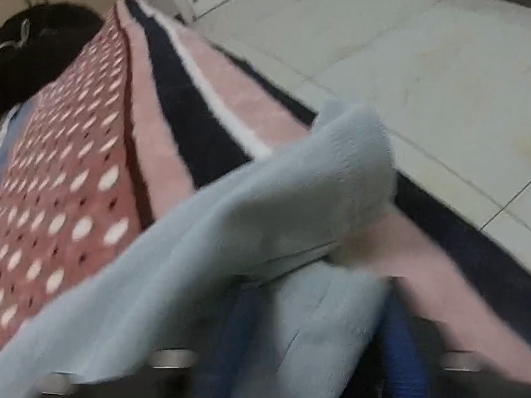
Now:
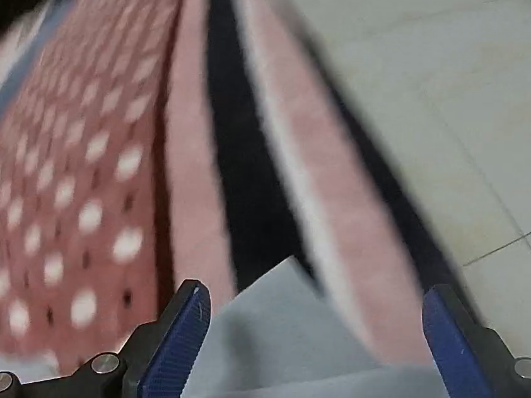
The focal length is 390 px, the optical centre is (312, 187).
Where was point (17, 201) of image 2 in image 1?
[15, 249]
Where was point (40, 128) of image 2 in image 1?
[26, 192]
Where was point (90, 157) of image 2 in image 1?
[75, 189]
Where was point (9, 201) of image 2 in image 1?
[8, 253]
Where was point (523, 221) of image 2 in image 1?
[497, 194]
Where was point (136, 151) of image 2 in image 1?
[113, 169]
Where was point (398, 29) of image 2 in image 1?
[336, 66]
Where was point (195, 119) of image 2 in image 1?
[158, 130]
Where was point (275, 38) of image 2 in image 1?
[212, 64]
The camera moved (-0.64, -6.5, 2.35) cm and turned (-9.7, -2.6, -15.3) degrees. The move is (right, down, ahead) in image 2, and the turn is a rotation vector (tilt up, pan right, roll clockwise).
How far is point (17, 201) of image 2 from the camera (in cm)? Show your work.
Same point in image 1: (15, 249)
Lens distortion: too large to triangulate
Depth by eye ≈ 22.9 cm
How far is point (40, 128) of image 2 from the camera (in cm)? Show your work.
Same point in image 1: (26, 192)
Lens distortion: too large to triangulate
Depth by eye ≈ 28.8 cm
